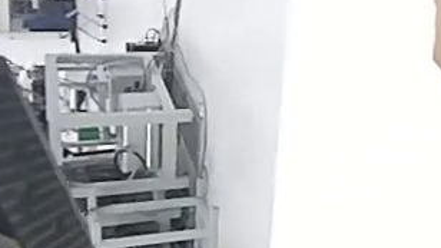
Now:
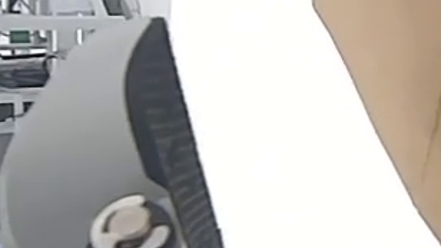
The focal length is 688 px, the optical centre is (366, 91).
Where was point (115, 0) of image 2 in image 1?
[181, 93]
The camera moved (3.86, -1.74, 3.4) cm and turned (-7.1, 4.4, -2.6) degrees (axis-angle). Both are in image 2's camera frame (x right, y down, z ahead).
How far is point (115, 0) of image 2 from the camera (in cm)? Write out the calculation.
Same point in image 1: (181, 93)
Lens distortion: small
Corrected for the turn = (181, 93) rotated by (7.1, -4.4, 2.6) degrees = (123, -4)
Disparity in x = 123 - 115 = 8 px, too small to triangulate
Depth ~ 414.5 cm
